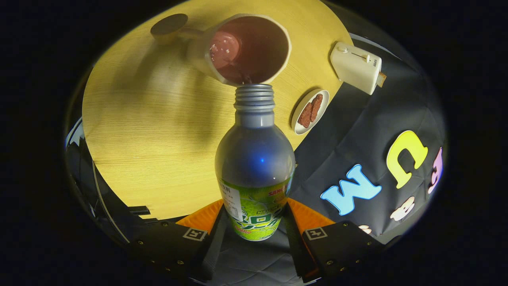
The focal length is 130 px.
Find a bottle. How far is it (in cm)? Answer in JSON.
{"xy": [254, 156], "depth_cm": 7.9}
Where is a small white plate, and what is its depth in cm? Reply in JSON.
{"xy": [299, 128], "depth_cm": 47.8}
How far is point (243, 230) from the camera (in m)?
0.119
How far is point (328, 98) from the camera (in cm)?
43.6
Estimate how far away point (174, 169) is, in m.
0.286
